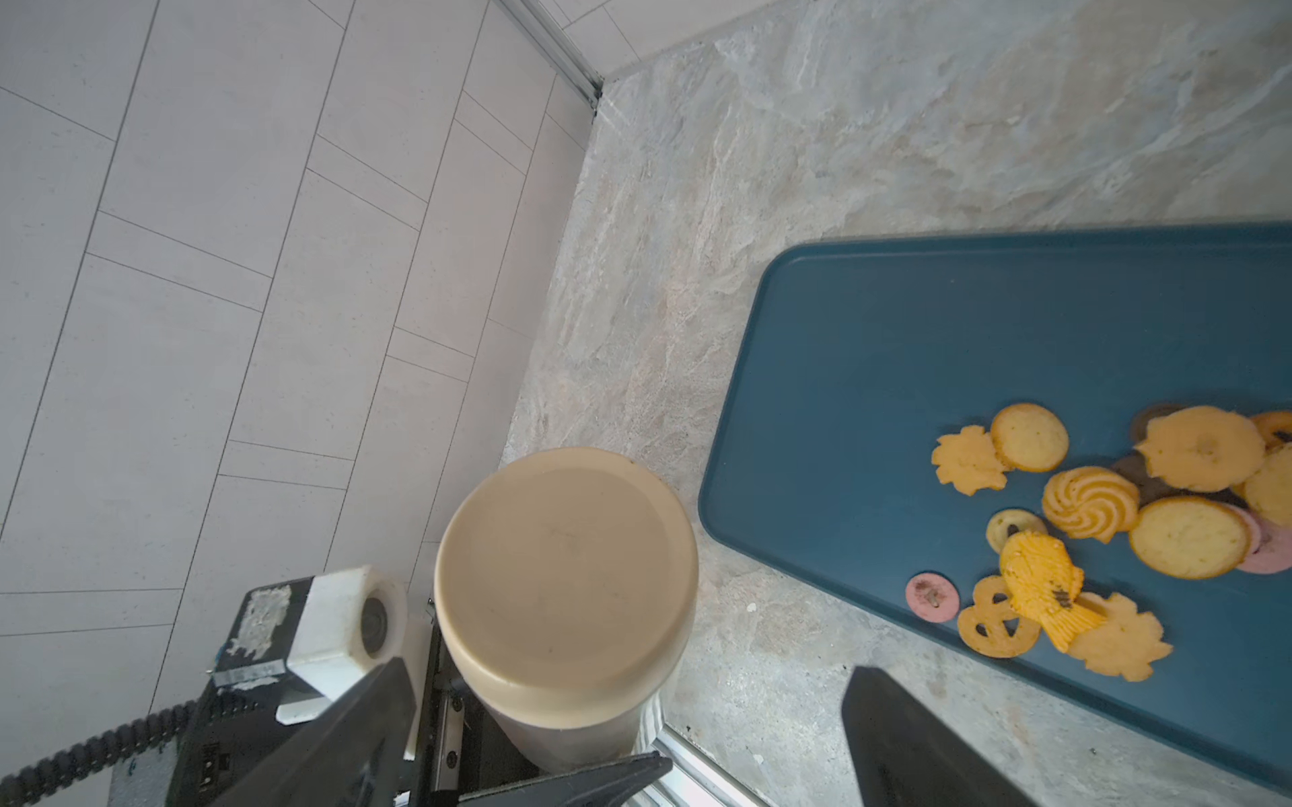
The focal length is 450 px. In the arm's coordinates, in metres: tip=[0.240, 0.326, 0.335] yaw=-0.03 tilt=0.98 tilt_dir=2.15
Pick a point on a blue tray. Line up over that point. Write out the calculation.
Blue tray: pixel (899, 337)
Spot straight below the gripper: (909, 609)
Offset right in the image ~ 0.021 m (measured in the arm's xy plane; from this camera angle, the point appears left of the landing spot)
Offset up in the image ~ 0.192 m
Image right, in the arm's axes = (cos(yaw), sin(yaw)) = (cos(-0.03), sin(-0.03)) = (1.000, -0.030)
Image up, in the arm's axes = (-sin(yaw), cos(yaw)) = (0.030, 1.000)
Move = offset right * image right + offset up * image up = 0.021 * (1.000, -0.030) + 0.192 * (0.030, 1.000) = (0.027, 0.191) m
Goal = tip + move = (0.240, 0.326) + (0.027, 0.191) = (0.267, 0.517) m
Distance to move = sqrt(0.027**2 + 0.191**2) = 0.193 m
Already lined up (within 0.02 m)? 0.193 >= 0.02, so no
